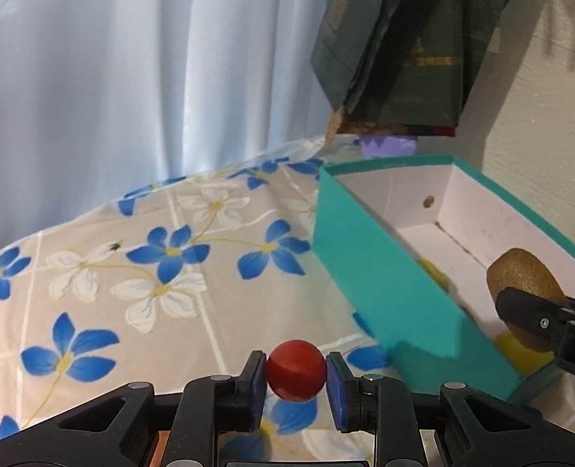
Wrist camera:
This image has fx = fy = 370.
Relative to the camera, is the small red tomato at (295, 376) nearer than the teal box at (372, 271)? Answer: yes
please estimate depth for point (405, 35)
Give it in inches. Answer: 15.4 in
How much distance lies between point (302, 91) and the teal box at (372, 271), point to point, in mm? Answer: 423 mm
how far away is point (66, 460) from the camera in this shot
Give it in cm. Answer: 5.2 cm
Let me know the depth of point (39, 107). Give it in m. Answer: 0.392 m
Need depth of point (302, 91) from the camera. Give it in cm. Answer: 63.3 cm
